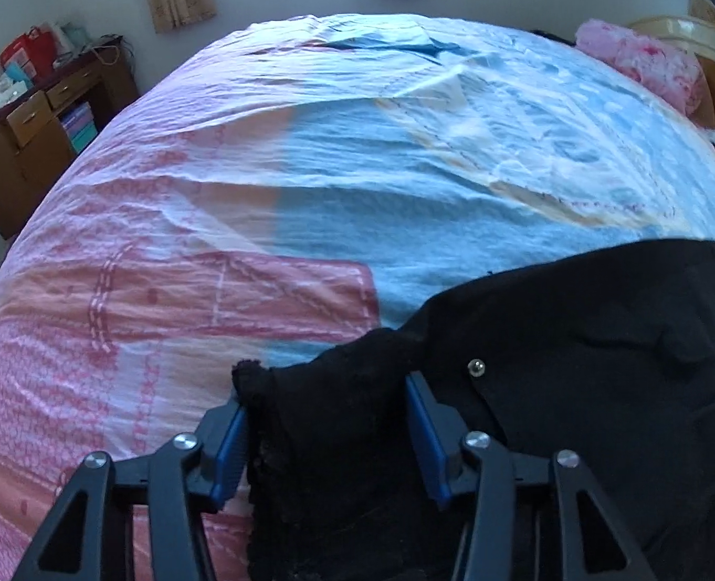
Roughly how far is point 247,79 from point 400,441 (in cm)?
34.5

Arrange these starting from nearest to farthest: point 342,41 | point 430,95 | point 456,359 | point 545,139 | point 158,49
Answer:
1. point 456,359
2. point 545,139
3. point 430,95
4. point 342,41
5. point 158,49

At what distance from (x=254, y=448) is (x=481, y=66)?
503 millimetres

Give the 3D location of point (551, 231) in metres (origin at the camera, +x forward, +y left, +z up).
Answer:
(0.167, -0.118, 0.035)

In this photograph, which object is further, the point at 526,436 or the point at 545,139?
the point at 545,139

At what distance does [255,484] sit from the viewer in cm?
7.9

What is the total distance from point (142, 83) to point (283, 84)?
6.811 feet

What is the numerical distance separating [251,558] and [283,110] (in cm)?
27.1

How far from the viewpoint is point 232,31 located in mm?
1317

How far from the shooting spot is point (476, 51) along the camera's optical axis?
0.426m

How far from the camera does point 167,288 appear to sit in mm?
128

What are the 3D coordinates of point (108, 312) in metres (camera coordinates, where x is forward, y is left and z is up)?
(0.116, 0.115, -0.010)

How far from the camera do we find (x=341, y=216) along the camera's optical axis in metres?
0.162

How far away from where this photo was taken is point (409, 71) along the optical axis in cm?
31.5

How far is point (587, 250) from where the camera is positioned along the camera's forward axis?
0.524 ft

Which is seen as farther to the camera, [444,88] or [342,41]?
[342,41]

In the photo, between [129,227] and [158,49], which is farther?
[158,49]

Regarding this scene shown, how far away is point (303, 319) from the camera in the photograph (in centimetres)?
12.9

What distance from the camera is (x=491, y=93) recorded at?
0.944ft

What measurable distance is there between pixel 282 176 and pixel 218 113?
4.31 inches

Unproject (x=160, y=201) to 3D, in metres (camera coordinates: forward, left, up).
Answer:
(0.155, 0.112, 0.052)

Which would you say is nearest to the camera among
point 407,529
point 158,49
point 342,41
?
point 407,529
